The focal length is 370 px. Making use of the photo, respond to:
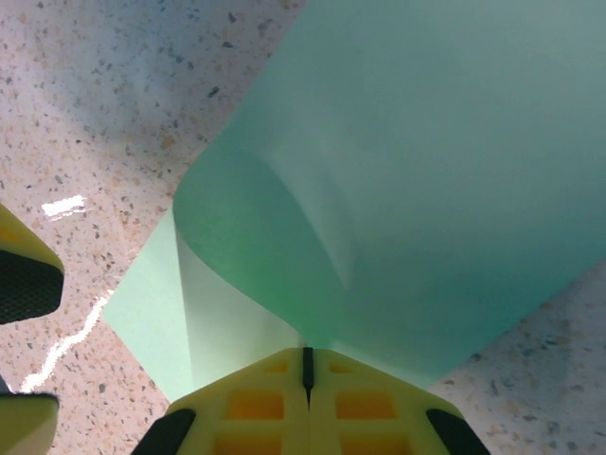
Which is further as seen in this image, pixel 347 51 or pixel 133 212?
pixel 133 212

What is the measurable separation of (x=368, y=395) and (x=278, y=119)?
0.253ft

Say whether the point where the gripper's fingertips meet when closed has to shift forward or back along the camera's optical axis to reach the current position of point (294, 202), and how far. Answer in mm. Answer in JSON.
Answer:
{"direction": "forward", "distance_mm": 17}

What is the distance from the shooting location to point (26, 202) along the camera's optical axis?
6.31 inches

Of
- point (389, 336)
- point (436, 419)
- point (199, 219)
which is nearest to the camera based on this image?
point (436, 419)

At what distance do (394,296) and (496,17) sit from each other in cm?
7.2

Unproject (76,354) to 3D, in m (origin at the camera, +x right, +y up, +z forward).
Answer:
(-0.101, -0.054, 0.162)

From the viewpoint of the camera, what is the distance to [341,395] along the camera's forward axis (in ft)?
0.224

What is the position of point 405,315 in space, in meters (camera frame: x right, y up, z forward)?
(0.028, -0.023, 0.102)

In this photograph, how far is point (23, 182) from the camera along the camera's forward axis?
0.159 m

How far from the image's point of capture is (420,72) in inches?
3.61

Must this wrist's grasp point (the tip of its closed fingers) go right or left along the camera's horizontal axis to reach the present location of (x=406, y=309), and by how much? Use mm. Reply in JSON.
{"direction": "right", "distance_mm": 27}

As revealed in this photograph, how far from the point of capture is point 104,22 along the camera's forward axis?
0.423ft

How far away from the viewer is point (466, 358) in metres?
0.097

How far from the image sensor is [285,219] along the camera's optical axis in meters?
0.112

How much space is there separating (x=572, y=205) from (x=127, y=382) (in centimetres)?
16.5

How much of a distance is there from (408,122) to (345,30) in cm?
3.0

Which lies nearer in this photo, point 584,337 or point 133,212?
point 584,337

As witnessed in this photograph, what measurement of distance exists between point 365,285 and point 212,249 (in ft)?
0.172

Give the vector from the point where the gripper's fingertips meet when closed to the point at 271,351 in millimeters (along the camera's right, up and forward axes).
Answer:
(-12, -5, 28)

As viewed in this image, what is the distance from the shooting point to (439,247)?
0.315 ft

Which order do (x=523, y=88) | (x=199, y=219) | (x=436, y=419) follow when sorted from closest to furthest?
(x=436, y=419), (x=523, y=88), (x=199, y=219)

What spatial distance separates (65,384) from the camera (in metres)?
0.168

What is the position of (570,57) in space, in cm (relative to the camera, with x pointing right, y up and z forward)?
(5.8, 3.8, 8.0)

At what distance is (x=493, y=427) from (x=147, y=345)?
12.1 centimetres

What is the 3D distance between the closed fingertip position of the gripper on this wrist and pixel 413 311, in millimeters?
32
